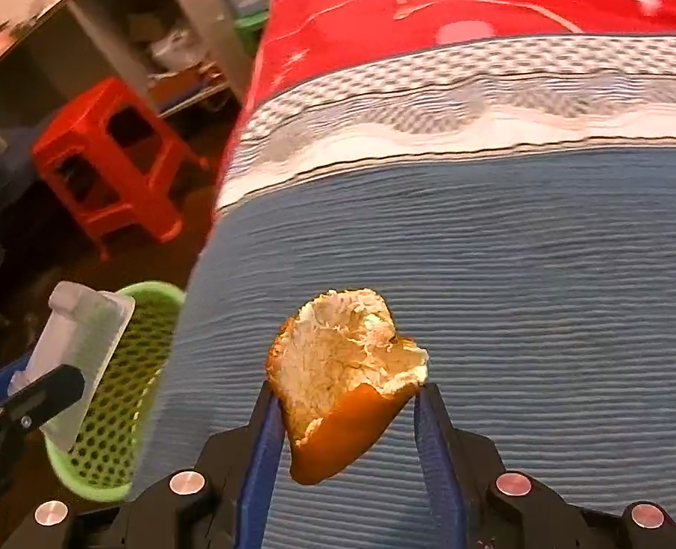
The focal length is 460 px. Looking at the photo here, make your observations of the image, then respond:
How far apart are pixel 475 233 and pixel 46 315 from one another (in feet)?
5.16

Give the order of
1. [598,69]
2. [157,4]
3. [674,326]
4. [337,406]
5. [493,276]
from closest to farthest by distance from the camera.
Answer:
[337,406] < [674,326] < [493,276] < [598,69] < [157,4]

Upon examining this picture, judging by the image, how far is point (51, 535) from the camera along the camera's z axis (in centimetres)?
5.4

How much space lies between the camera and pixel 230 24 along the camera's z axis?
5.035 ft

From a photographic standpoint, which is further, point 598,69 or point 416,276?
point 598,69

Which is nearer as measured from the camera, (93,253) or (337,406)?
(337,406)

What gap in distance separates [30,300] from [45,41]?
4.001 feet

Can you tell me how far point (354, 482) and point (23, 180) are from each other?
1.52 meters

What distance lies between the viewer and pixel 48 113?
194.5 cm

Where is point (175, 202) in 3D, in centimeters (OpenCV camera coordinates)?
(-53.3, -23.7, 143.0)

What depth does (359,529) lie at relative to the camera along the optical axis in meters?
0.19

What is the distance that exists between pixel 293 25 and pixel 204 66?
3.362 ft

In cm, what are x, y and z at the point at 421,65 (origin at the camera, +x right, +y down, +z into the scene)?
(7.9, -20.2, 40.5)

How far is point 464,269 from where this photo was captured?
0.26m

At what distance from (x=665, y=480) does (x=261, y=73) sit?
659 millimetres

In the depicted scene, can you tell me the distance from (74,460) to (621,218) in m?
0.60

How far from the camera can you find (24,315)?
4.667ft

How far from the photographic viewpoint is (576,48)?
0.35 meters

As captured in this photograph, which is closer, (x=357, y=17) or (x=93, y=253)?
(x=357, y=17)

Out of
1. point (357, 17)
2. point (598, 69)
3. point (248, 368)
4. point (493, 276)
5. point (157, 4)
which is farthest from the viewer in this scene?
point (157, 4)

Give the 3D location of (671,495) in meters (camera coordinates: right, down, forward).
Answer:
(0.143, 0.095, 0.142)

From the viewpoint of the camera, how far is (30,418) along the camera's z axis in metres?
0.16

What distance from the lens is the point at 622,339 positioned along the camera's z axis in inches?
7.68
